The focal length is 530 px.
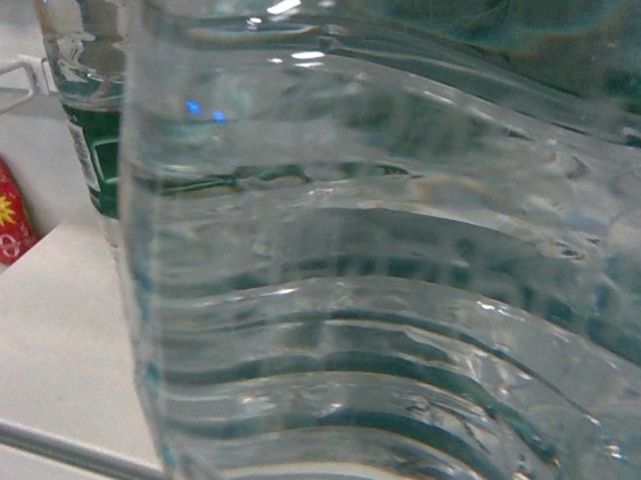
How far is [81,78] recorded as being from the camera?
0.210 metres

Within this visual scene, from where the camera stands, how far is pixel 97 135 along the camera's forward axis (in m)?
0.222

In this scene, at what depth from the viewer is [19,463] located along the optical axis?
0.233 metres

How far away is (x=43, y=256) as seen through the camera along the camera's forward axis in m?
0.336

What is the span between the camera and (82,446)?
0.749ft

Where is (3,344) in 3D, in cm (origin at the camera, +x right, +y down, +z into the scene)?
(-16.4, 5.4, 27.8)

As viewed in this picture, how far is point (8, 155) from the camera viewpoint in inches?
25.02

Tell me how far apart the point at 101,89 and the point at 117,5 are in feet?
0.107

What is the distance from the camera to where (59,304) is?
0.987 ft

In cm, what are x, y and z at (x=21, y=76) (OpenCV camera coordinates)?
(-29.1, -16.0, 52.3)

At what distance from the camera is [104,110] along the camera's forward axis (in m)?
0.215

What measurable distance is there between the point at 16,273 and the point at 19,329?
52 millimetres

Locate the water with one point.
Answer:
(434, 305)
